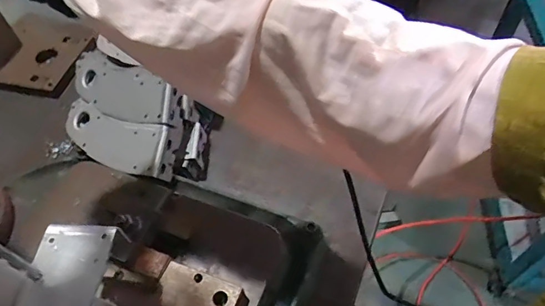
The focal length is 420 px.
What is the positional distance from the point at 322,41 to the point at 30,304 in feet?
0.96

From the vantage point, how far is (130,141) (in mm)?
548

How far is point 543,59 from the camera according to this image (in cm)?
21.5

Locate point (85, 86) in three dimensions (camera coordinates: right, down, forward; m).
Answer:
(-0.265, -0.095, 0.592)

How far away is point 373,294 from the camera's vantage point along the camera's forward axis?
1.19 meters

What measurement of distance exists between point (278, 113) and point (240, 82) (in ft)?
0.12

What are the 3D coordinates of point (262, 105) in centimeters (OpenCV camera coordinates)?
(-0.6, -3.2, 27.9)

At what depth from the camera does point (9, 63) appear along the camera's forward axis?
736 mm

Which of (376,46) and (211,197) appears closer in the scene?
(376,46)

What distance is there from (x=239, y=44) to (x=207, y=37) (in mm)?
20

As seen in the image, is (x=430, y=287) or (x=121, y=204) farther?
(x=430, y=287)

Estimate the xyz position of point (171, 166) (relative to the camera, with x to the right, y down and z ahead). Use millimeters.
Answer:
(-137, 18, 567)

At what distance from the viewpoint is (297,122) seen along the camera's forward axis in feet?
0.91

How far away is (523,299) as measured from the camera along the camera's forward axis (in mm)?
1158

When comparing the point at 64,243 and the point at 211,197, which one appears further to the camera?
the point at 211,197

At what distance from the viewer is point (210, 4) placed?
0.801ft

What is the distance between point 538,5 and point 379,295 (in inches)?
36.35

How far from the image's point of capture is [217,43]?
0.815 ft

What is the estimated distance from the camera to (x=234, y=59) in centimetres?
25.1

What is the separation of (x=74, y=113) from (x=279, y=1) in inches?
18.00

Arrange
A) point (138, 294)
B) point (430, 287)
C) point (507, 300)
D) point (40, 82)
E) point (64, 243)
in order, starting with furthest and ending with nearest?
point (430, 287)
point (507, 300)
point (40, 82)
point (138, 294)
point (64, 243)

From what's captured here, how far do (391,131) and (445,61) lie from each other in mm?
46

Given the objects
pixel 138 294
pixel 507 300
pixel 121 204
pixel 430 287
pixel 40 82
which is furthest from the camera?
pixel 430 287
